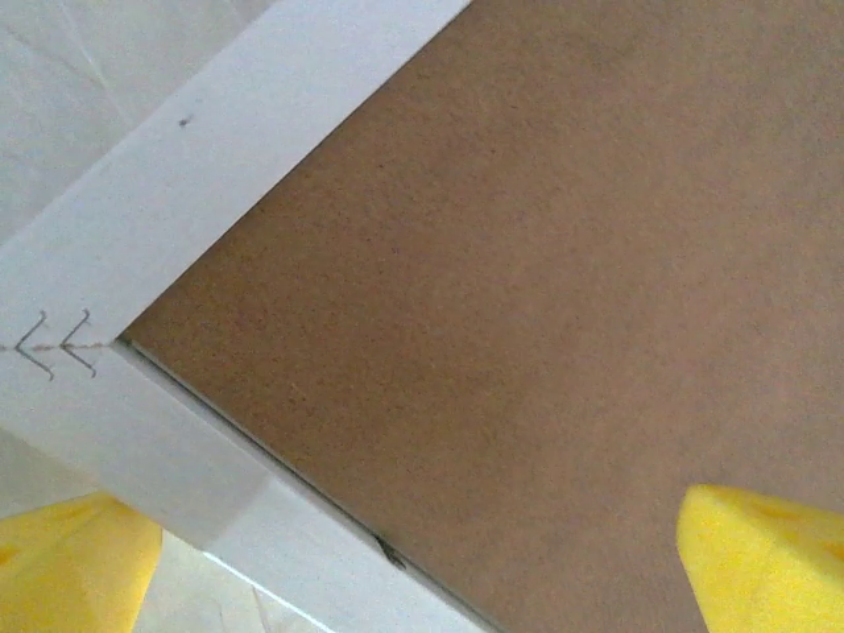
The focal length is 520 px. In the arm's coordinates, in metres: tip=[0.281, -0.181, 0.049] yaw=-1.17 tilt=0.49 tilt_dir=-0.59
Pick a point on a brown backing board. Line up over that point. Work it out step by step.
Brown backing board: at (537, 302)
Going straight down, the gripper lands at: (369, 453)
Gap right in the image ≈ 0.043 m
Gap up in the image ≈ 0.032 m
Image right, in the arm's axes = (cos(yaw), sin(yaw)) = (cos(-1.17), sin(-1.17)) = (0.390, -0.921)
Image up, in the arm's axes = (-sin(yaw), cos(yaw)) = (0.921, 0.390)
Move = gap right · image right + gap up · image up = 0.043 · (0.390, -0.921) + 0.032 · (0.921, 0.390) = (0.046, -0.027) m
New position = tip + move = (0.281, -0.181) + (0.046, -0.027) = (0.327, -0.208) m
Length of the move = √(0.046² + (-0.027)²) = 0.053 m
Lined up before the move (within 0.02 m)? 0.053 ≥ 0.02, so no
